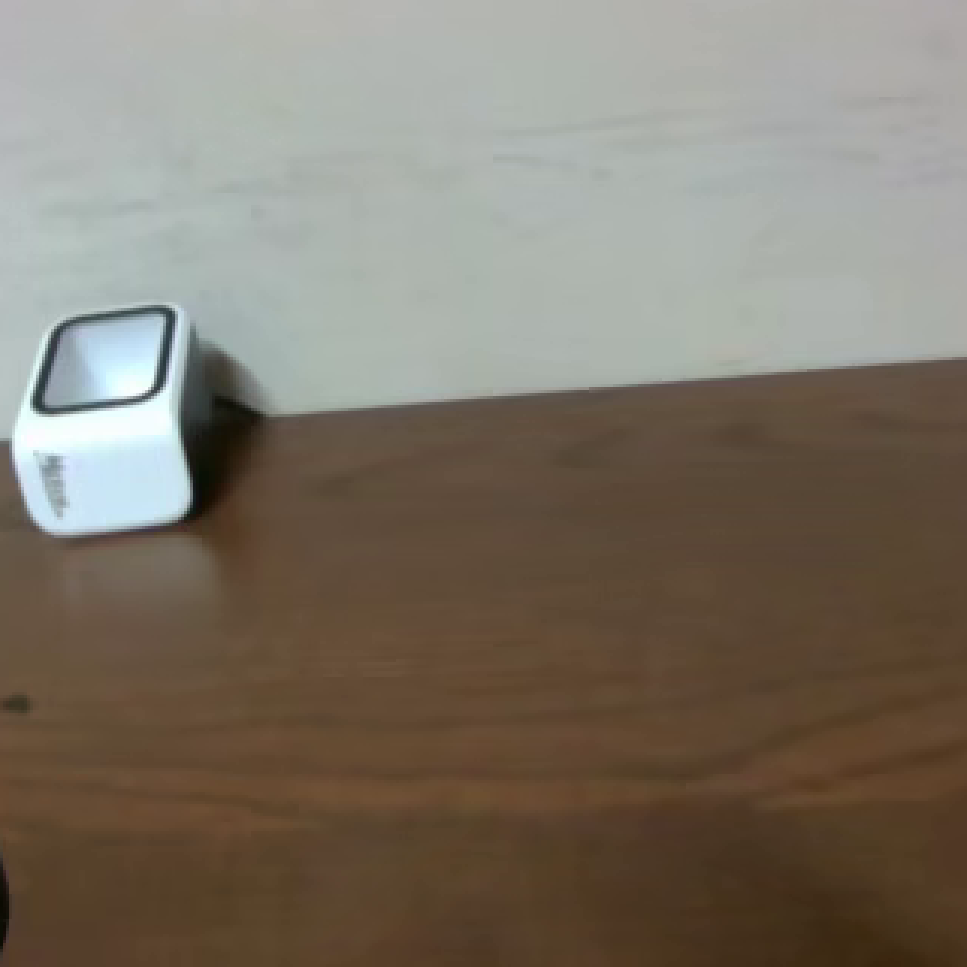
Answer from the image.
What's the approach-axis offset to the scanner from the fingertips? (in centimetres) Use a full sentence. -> Measured along the approach axis, the fingertips are short of the scanner by 40cm.
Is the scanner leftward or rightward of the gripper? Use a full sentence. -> To line up with the scanner, the gripper must shift left.
